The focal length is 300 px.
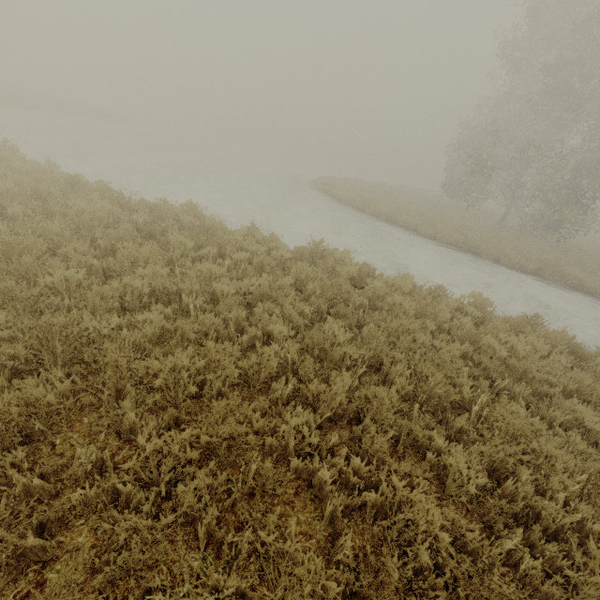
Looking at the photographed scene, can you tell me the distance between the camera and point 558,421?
4.49 meters

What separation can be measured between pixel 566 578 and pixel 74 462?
4.50 meters

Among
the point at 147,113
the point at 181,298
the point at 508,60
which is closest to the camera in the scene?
the point at 181,298

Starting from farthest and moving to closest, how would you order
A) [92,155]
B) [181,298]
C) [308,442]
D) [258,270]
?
[92,155] > [258,270] > [181,298] > [308,442]

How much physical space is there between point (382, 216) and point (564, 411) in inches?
583

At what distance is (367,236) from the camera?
548 inches

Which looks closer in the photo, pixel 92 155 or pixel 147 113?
pixel 92 155

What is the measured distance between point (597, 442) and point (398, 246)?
10.1 meters

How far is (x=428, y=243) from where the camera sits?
594 inches

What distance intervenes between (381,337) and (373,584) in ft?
10.5

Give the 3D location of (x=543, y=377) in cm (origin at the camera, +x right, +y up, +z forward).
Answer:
(414, -132, 510)

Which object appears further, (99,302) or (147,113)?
(147,113)

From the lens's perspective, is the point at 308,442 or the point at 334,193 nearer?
the point at 308,442

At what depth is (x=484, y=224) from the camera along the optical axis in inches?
853

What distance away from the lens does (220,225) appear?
816 cm

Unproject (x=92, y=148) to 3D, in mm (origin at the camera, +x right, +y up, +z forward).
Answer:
(-12957, 9447, 18719)

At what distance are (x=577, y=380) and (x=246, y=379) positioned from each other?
19.1 ft

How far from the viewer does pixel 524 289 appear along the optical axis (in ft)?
39.2

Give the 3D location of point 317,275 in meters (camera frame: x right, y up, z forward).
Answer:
(0.40, 0.57, 6.93)

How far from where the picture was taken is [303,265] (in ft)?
22.9

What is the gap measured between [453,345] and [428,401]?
129 centimetres
